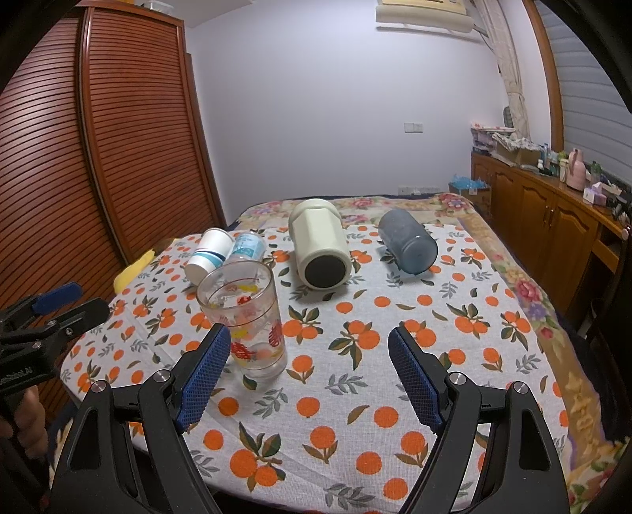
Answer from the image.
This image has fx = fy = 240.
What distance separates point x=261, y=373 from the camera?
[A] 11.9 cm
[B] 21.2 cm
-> B
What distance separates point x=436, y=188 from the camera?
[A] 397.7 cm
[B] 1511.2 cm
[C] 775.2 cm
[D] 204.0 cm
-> D
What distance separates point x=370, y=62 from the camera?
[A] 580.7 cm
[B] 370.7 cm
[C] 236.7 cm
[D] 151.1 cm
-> D
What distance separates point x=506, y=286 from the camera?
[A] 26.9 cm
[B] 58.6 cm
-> A
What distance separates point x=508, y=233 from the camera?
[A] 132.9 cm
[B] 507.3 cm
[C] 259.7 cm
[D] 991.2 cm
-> A
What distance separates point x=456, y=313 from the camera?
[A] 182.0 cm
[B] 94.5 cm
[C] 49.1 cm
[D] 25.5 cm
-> D
